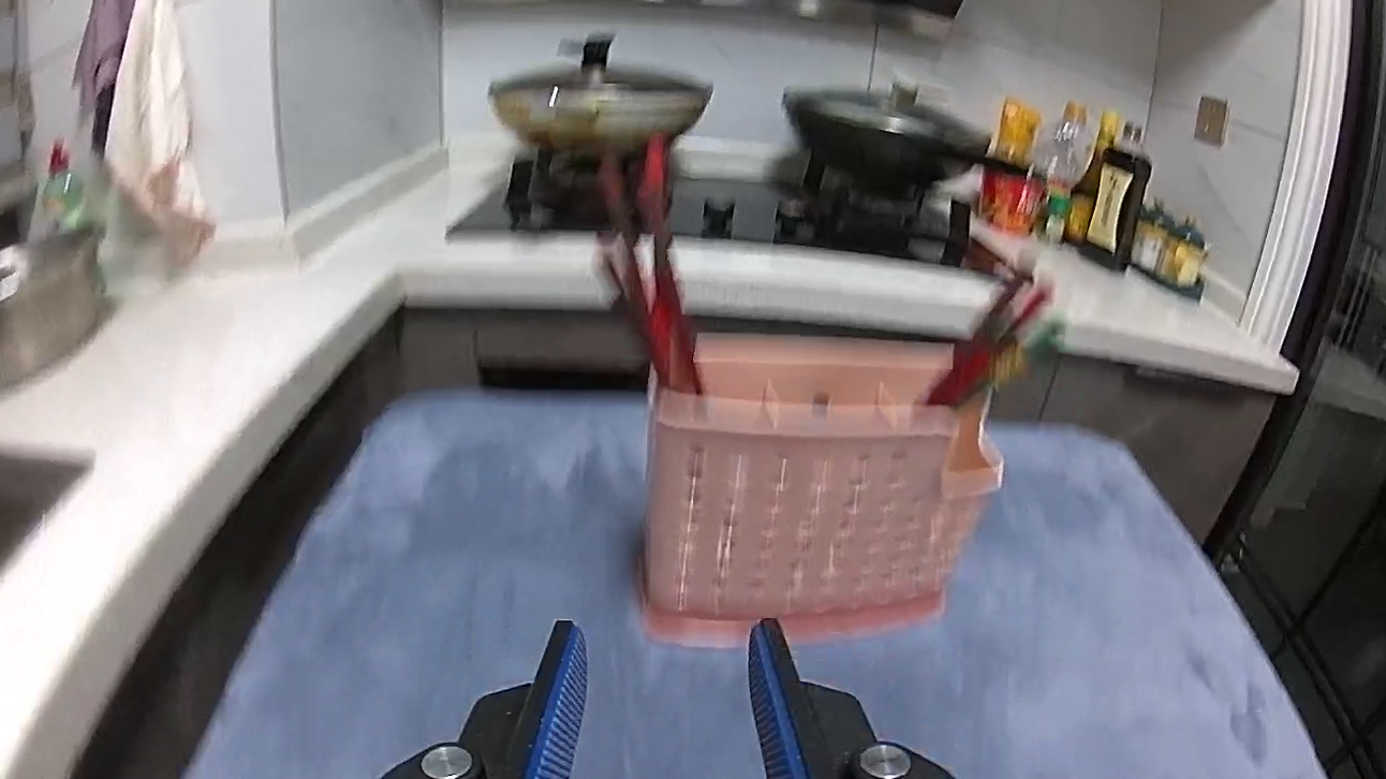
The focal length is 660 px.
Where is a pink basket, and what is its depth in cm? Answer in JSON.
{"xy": [821, 501], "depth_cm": 29.9}
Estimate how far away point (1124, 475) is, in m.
0.506
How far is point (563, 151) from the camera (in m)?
0.819
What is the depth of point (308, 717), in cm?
29.1
